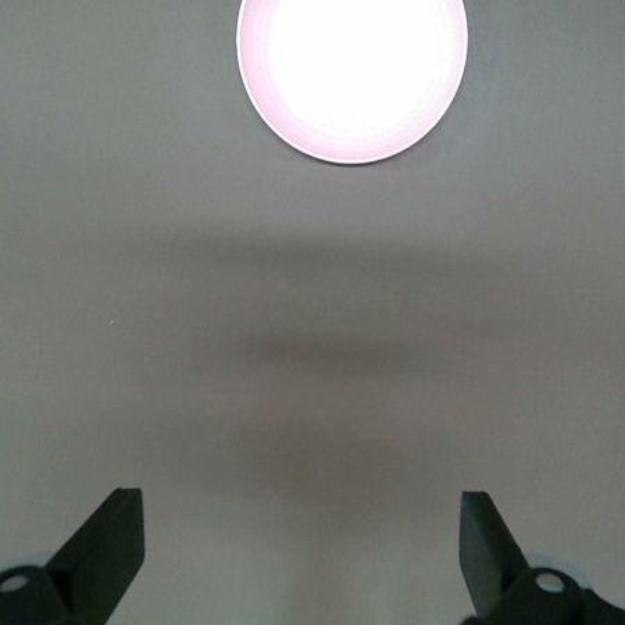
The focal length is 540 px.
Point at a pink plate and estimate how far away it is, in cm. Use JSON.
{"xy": [353, 42], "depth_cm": 47.4}
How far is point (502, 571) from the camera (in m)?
0.114
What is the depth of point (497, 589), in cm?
11.5
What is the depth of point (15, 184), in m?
0.515
